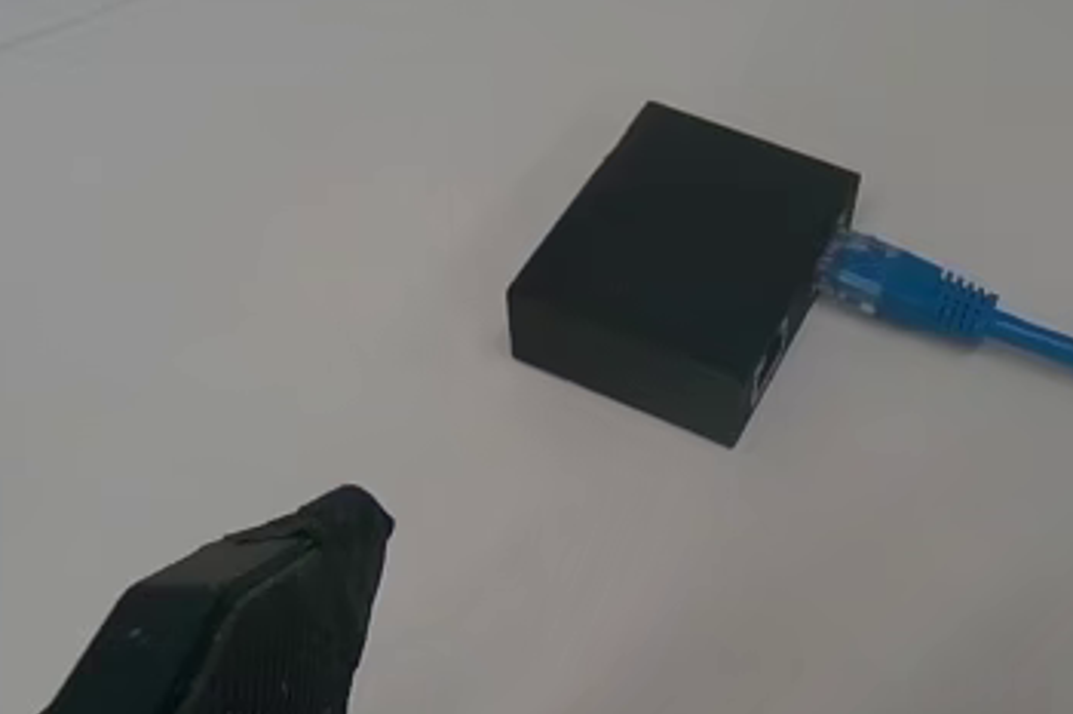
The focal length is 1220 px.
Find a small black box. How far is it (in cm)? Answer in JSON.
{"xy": [666, 292], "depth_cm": 20.6}
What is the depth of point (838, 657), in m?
0.186
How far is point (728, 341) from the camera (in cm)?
20.0
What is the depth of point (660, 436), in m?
0.212
